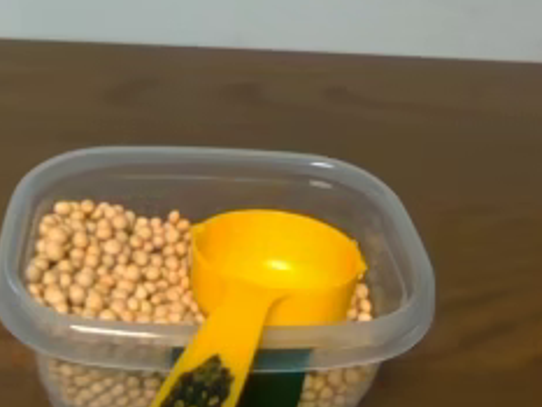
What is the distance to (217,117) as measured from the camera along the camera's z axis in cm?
51.8

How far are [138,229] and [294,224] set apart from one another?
66mm

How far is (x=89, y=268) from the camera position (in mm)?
288

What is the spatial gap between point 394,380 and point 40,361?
0.507 feet

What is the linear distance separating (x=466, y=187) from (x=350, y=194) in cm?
17.8

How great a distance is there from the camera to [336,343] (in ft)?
0.821

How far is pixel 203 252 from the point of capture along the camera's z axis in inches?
11.70

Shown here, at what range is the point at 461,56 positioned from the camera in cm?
66.6

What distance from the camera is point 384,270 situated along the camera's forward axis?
0.306 meters

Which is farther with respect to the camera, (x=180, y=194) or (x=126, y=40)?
(x=126, y=40)

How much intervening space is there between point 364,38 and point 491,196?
0.218 metres

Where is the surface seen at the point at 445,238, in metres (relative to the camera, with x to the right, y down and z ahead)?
(0.098, 0.019, 0.435)

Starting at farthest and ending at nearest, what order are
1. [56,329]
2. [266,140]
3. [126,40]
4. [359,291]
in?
[126,40]
[266,140]
[359,291]
[56,329]

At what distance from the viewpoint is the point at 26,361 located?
31.6cm

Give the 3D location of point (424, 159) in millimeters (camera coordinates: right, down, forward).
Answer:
(101, -30, 508)

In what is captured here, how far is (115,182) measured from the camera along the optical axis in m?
0.323

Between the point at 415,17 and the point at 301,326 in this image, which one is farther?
the point at 415,17
